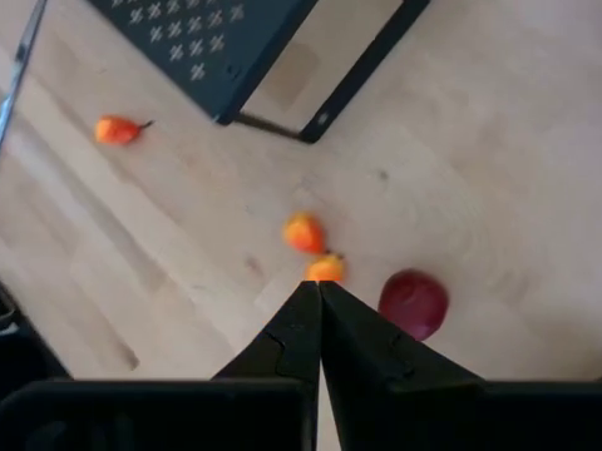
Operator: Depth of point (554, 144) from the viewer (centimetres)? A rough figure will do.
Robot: 26 centimetres, roughly.
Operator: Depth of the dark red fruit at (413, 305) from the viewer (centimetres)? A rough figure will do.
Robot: 26 centimetres, roughly.
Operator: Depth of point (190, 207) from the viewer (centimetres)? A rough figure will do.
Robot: 36 centimetres, roughly.
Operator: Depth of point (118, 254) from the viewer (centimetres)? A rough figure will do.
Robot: 39 centimetres, roughly.
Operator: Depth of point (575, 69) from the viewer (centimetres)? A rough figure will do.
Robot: 26 centimetres, roughly.
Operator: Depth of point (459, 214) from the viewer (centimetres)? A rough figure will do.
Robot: 29 centimetres, roughly.
